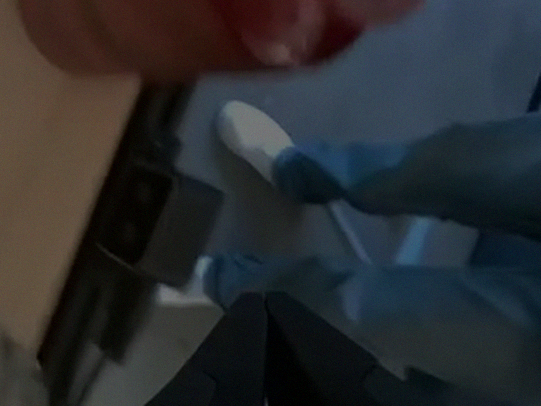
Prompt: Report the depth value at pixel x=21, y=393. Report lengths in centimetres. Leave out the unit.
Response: 20.3

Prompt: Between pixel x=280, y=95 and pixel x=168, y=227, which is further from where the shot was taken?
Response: pixel x=280, y=95

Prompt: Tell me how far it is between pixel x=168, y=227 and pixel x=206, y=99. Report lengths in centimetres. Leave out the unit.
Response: 101.1

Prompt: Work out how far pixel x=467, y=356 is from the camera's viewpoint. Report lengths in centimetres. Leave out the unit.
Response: 72.3

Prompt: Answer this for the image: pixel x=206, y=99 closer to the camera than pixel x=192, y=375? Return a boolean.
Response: False

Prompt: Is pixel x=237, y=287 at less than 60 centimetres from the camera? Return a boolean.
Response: False

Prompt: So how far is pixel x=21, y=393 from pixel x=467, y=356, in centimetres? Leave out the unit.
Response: 63.2

